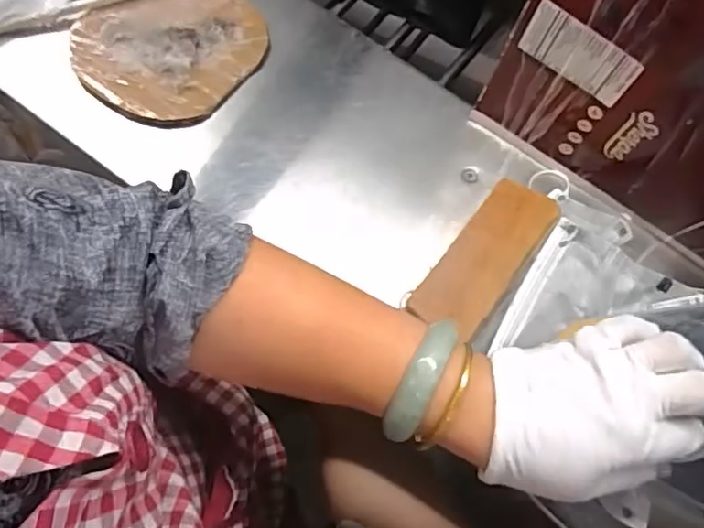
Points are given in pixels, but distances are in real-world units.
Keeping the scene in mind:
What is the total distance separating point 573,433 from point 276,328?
155 millimetres

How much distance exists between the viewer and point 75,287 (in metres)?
0.267

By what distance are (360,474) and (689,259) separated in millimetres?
348

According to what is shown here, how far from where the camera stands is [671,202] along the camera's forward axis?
18.33 inches

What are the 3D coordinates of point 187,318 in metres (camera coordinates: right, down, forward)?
(-0.083, 0.028, 0.303)

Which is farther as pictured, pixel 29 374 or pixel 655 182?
pixel 655 182

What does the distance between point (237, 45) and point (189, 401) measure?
0.991 ft

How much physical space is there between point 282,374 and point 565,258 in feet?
0.736

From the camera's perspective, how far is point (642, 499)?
1.275 feet

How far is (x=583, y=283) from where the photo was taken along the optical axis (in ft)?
1.373

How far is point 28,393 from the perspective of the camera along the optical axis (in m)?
0.237

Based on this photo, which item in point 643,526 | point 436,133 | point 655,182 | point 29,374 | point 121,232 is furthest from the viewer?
point 436,133

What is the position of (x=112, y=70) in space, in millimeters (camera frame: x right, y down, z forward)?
(-201, -162, 512)

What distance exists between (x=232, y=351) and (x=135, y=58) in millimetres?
315

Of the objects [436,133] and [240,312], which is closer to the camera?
[240,312]

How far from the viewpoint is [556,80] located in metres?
0.448

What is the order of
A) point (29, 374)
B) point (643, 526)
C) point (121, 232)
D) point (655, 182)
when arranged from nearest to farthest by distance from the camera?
point (29, 374), point (121, 232), point (643, 526), point (655, 182)

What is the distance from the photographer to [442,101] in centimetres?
53.9

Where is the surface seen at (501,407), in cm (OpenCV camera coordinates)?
(7.7, 7.4, 30.8)

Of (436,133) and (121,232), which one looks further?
(436,133)

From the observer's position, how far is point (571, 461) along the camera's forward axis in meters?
0.289

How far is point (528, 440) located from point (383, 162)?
0.280 metres

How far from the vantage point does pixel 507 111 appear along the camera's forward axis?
0.501 metres
